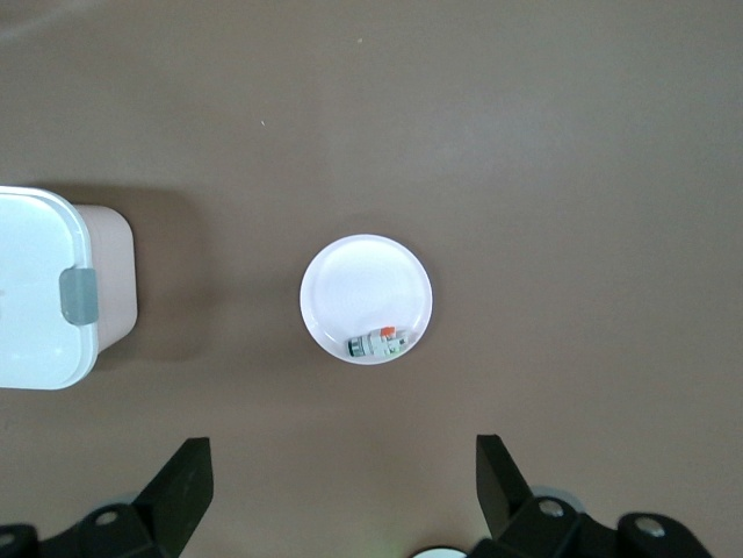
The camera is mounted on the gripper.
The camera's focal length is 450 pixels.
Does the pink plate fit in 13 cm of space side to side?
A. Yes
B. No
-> B
